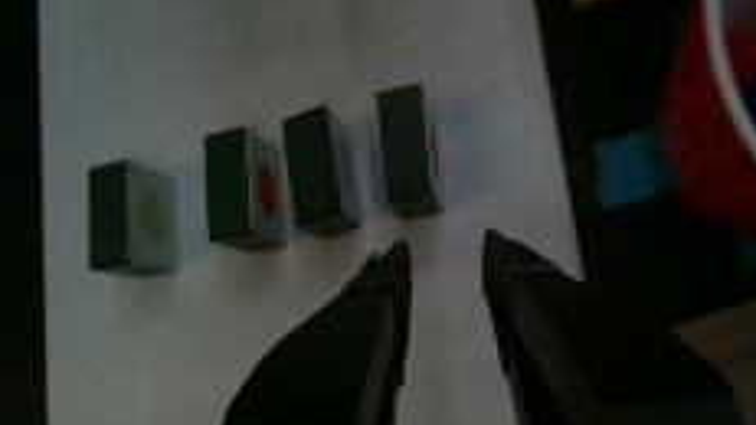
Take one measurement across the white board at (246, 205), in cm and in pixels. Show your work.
True span ~ 27.0 cm
Opposite edges: (44, 210), (567, 198)
Span in pixels = sqrt((567 - 44)**2 + (210 - 198)**2) = 523 px
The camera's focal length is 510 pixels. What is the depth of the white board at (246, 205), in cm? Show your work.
Distance = focal length * true span / span in pixels = 510 * 27.0 / 523 = 26.3 cm
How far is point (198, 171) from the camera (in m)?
0.261
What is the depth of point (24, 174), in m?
0.274
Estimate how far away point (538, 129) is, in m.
0.241
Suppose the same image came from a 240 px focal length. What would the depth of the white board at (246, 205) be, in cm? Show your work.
Distance = focal length * true span / span in pixels = 240 * 27.0 / 523 = 12.4 cm
